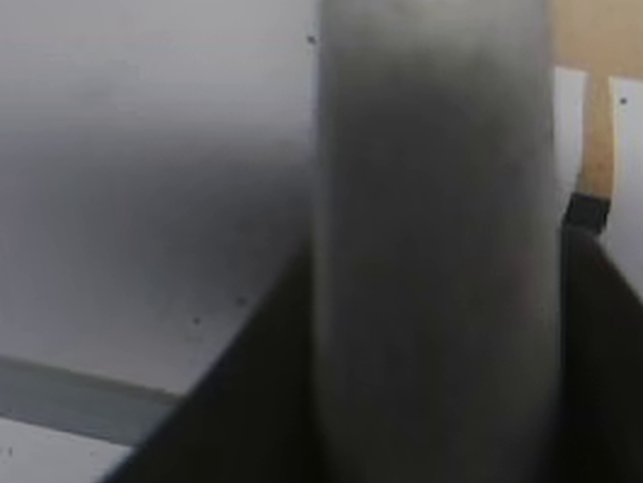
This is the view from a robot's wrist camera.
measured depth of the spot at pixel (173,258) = 159 millimetres.
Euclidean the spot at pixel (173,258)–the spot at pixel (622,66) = 63 millimetres.
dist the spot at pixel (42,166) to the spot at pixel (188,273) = 23 millimetres.
